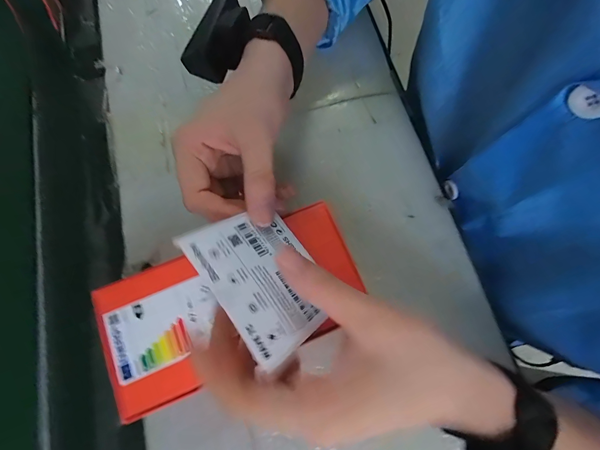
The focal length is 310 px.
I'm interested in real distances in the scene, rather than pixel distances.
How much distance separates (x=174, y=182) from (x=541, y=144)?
301 millimetres

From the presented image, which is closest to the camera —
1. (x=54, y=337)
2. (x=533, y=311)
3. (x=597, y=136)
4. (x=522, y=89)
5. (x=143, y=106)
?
(x=597, y=136)

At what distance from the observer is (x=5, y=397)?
663 mm

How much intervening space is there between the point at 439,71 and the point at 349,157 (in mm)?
105

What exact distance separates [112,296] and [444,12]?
1.043ft

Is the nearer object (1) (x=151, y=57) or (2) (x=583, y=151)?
(2) (x=583, y=151)

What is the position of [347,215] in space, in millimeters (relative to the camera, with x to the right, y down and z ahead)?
(45, -9, 299)

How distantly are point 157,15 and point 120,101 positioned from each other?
117mm

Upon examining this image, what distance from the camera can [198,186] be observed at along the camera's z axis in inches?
7.79

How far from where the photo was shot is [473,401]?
165 millimetres

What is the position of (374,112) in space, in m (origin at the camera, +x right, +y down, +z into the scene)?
(0.077, -0.117, 0.326)

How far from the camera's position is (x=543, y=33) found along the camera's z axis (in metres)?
0.189

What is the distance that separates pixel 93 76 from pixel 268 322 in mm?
349

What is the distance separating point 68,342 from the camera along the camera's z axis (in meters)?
0.274

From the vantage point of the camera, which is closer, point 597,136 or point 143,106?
point 597,136

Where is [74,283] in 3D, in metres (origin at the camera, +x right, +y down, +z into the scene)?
(-0.206, 0.054, 0.286)

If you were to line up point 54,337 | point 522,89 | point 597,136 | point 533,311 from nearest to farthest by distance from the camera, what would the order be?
point 597,136 → point 522,89 → point 533,311 → point 54,337

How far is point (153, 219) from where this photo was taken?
30.0 centimetres

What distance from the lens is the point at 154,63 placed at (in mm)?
345

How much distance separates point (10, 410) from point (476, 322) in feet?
2.999

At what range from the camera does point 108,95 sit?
1.094 ft

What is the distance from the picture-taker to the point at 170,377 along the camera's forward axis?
0.677ft

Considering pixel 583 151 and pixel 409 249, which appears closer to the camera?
pixel 583 151
